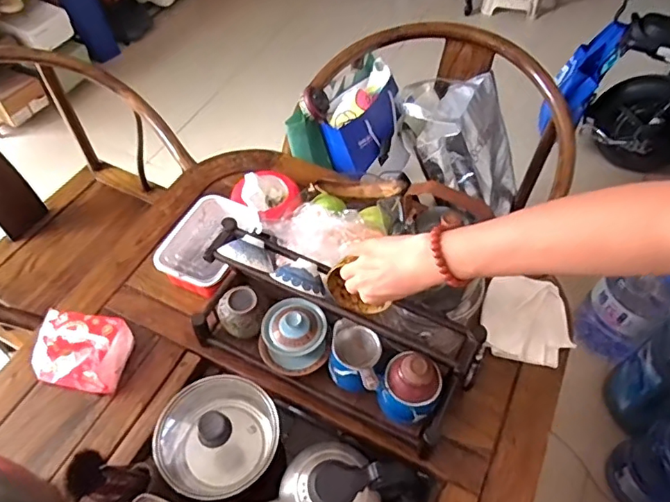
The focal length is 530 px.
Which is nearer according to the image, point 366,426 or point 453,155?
point 366,426

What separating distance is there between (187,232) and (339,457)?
476 mm

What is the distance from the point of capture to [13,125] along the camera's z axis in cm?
222.9

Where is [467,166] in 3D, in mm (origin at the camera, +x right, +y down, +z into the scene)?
(294, -188, 1163)

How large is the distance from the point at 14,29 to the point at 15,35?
0.026m

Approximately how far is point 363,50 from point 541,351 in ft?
2.823

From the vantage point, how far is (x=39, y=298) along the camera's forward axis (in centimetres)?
129.5

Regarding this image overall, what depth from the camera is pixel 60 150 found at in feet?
7.875

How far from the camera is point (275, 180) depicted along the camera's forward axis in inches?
40.44

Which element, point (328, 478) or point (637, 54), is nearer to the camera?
point (328, 478)

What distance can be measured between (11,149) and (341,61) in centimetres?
174.4

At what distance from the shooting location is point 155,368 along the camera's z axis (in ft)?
2.762

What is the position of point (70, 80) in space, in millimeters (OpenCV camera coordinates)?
(-879, -567, 1749)

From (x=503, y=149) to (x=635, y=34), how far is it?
1121 mm

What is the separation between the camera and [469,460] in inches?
30.01

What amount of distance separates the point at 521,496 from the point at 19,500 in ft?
2.120

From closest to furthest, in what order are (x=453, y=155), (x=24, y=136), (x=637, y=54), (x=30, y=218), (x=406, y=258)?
(x=406, y=258) < (x=453, y=155) < (x=30, y=218) < (x=637, y=54) < (x=24, y=136)

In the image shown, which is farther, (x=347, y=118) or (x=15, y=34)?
(x=15, y=34)

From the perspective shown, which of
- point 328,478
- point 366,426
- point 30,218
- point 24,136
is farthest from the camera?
point 24,136

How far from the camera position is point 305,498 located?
62.4 cm

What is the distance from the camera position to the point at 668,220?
1.222 feet

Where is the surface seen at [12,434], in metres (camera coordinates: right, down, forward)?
(-0.475, 0.270, 0.774)

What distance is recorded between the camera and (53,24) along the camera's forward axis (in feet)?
7.554
